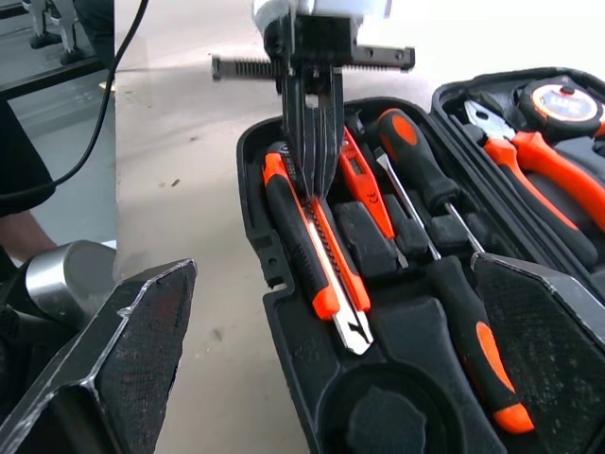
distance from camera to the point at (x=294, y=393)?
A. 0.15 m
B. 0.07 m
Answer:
A.
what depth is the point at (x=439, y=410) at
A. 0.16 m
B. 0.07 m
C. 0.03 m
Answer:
A.
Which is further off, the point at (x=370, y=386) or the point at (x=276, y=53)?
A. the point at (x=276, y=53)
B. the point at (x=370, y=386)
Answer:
A.
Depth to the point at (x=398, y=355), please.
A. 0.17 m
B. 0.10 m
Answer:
A.
